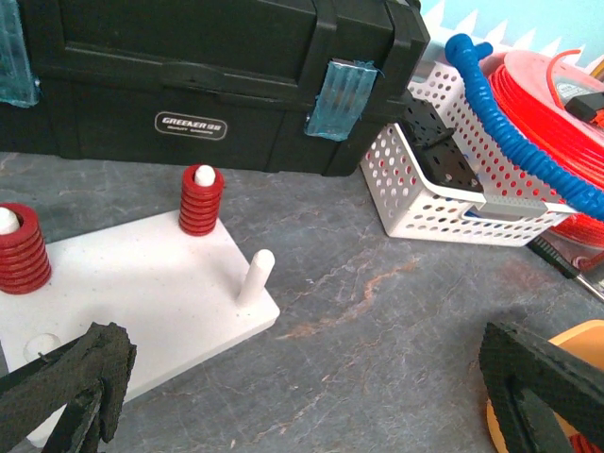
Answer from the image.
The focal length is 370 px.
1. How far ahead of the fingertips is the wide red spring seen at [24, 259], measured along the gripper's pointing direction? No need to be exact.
10 cm.
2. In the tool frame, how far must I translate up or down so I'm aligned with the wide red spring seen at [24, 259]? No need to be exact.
Down by 3 cm.
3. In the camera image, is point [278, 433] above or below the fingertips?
Below.
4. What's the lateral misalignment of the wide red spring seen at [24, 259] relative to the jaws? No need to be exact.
Left by 16 cm.
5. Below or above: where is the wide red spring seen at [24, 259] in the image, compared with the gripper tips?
Above.
